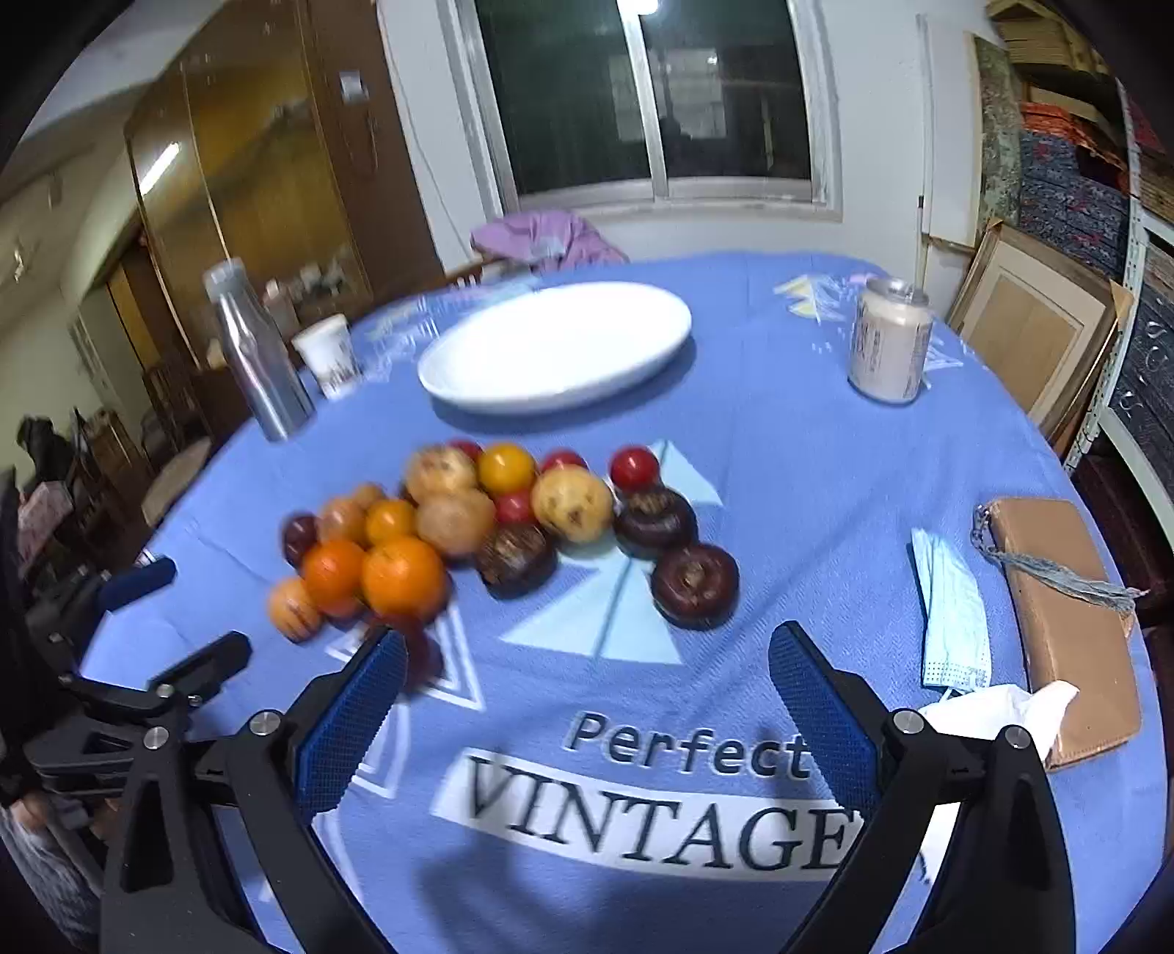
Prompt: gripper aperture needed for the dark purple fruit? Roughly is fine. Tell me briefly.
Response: 4 centimetres wide.

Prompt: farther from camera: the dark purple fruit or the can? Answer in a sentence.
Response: That would be the can.

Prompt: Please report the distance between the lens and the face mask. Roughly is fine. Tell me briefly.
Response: 16 centimetres from the camera.

